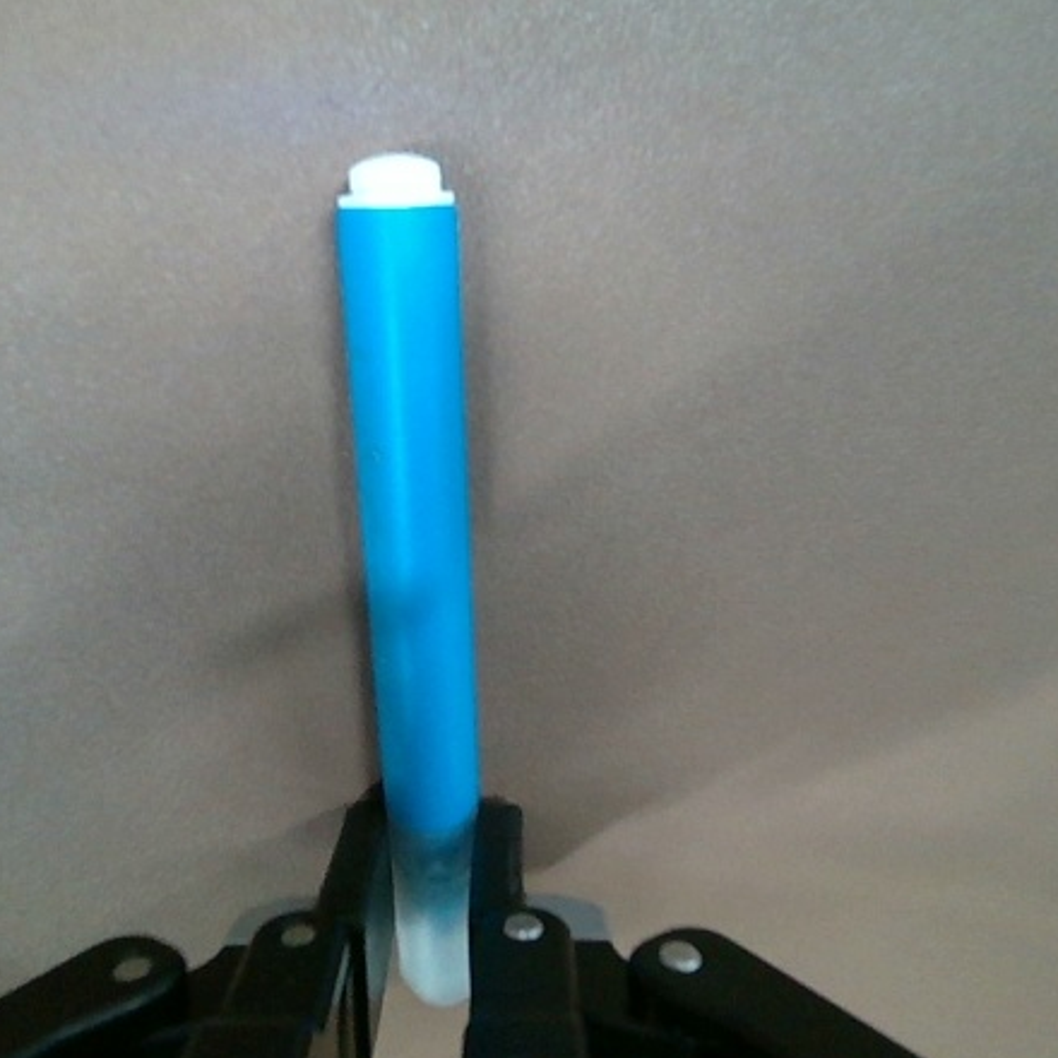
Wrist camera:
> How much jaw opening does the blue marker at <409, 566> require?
15 millimetres
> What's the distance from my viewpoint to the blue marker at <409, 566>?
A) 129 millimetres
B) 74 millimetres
A)
